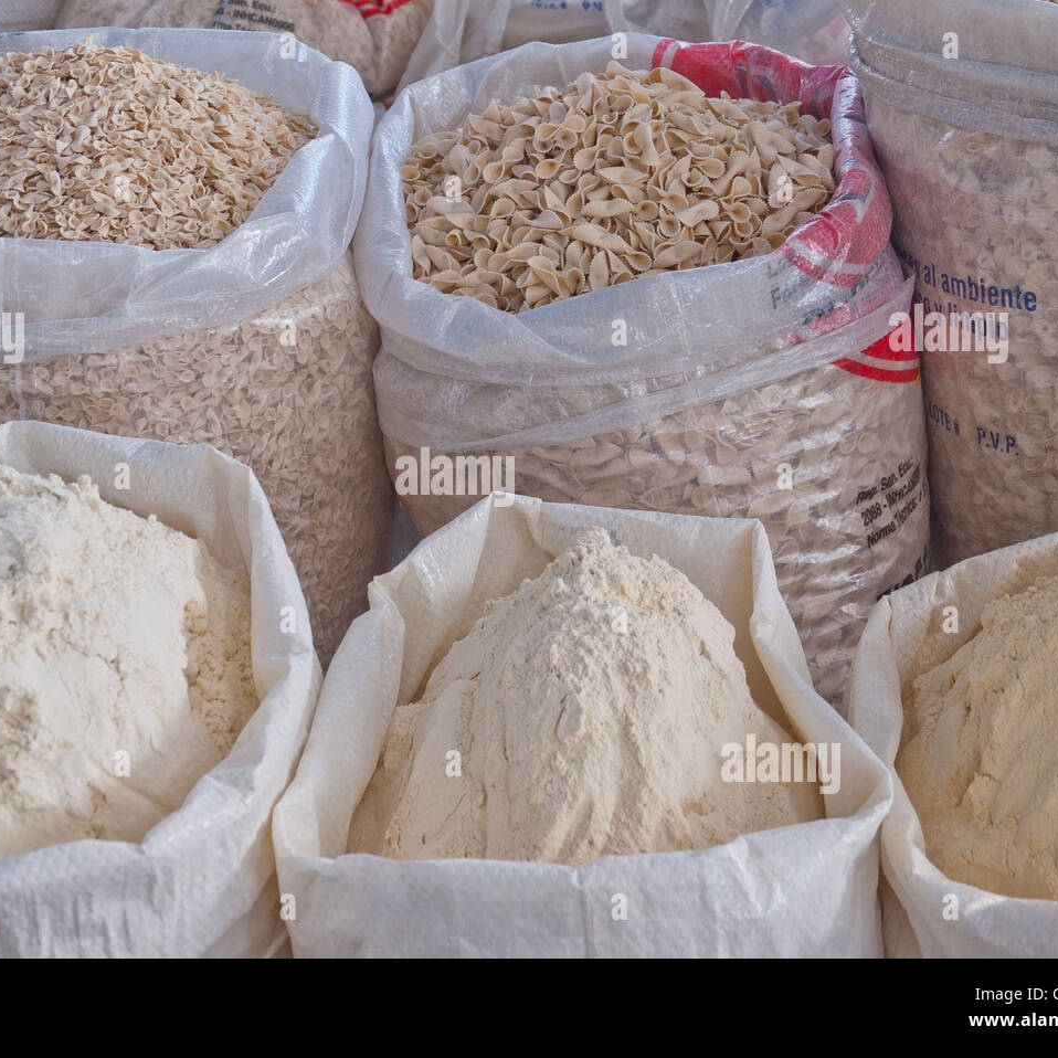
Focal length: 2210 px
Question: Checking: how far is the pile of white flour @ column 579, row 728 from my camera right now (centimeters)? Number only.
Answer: 172.0

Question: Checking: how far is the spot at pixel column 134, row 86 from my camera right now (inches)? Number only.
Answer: 87.6

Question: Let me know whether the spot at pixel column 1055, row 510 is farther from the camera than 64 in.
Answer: Yes.

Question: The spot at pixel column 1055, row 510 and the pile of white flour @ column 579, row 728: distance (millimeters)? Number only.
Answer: 691

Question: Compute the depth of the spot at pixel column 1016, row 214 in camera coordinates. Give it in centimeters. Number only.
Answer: 204.4

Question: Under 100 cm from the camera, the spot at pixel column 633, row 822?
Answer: No.

